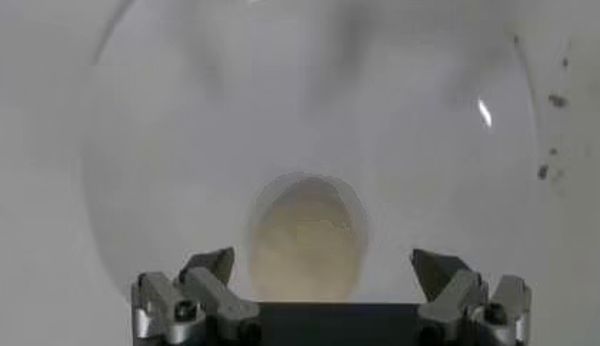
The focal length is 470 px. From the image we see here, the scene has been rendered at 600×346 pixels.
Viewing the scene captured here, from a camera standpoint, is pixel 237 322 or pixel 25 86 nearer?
pixel 237 322

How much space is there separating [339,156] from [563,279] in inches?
8.18

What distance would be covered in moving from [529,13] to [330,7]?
0.502ft

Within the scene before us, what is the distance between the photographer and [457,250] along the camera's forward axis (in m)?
0.354

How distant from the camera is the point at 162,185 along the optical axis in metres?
0.324

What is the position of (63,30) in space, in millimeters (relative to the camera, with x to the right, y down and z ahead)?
(-160, -96, 312)

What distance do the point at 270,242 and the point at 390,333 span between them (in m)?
0.195

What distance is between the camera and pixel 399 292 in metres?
0.359

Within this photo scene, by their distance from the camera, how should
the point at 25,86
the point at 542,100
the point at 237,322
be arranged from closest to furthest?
the point at 237,322 < the point at 25,86 < the point at 542,100

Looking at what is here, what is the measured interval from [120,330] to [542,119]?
1.156 ft

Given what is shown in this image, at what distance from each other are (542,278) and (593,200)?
7.4 cm

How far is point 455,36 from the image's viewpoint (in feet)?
1.041

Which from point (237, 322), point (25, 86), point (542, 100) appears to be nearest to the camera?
point (237, 322)

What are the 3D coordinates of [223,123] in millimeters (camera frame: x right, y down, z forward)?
(-53, -35, 325)

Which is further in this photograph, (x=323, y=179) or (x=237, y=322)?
(x=323, y=179)

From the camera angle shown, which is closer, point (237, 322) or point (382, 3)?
point (237, 322)

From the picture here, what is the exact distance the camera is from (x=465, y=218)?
0.350 metres

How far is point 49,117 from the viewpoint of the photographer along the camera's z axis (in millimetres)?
318

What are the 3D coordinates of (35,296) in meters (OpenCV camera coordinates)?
(-0.187, 0.087, 0.333)

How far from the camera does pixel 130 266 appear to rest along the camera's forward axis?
1.076 feet

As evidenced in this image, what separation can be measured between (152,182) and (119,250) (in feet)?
0.174

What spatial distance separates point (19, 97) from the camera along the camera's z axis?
31.4 centimetres

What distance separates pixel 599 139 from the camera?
0.362 m
